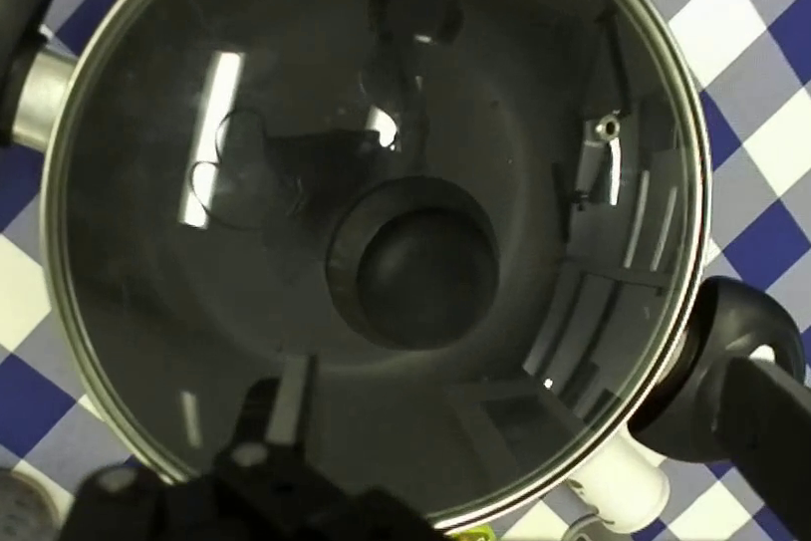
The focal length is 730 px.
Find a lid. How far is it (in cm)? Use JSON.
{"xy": [464, 232], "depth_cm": 23.0}
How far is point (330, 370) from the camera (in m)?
0.37
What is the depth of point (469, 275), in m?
0.23
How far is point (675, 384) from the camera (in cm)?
31.7
